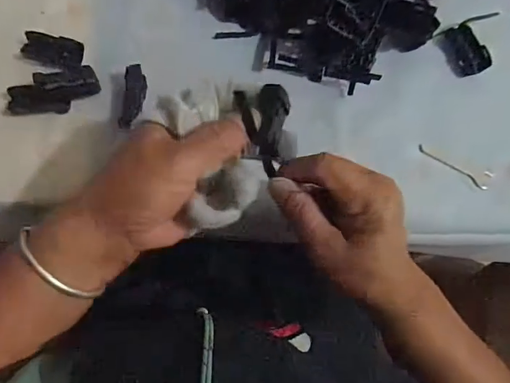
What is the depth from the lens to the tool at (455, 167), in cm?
36.5
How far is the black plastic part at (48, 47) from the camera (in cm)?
33.6
